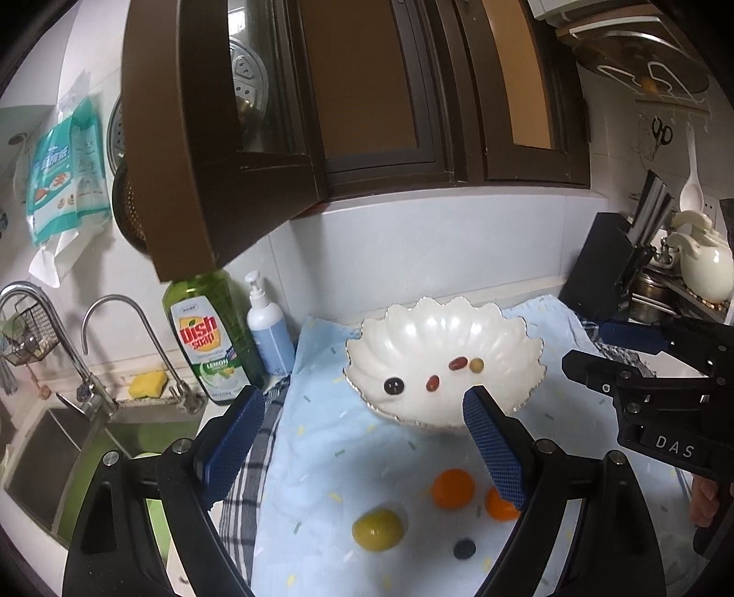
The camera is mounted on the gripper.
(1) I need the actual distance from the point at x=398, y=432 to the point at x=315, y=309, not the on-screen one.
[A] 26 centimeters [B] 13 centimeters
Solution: [A] 26 centimeters
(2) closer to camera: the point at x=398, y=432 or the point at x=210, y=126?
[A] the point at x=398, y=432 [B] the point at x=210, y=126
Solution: [B] the point at x=210, y=126
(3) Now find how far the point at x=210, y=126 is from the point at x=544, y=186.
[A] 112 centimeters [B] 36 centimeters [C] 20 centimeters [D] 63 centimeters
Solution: [D] 63 centimeters
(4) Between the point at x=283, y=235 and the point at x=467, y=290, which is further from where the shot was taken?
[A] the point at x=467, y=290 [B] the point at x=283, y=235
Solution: [A] the point at x=467, y=290
